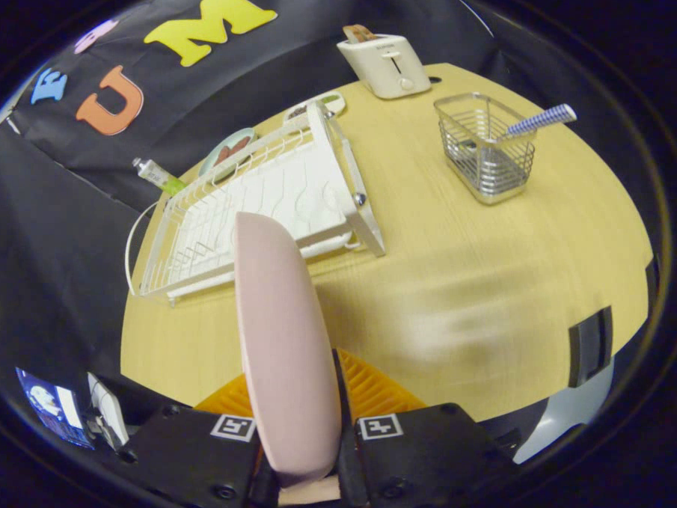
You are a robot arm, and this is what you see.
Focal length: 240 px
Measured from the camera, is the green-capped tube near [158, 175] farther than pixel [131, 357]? yes
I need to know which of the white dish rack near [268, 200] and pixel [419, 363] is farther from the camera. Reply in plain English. The white dish rack near [268, 200] is further.
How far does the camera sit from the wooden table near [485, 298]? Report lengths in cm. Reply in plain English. Somewhere near 17.7 cm.
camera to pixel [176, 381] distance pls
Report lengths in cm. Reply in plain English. Estimated at 27.1 cm.
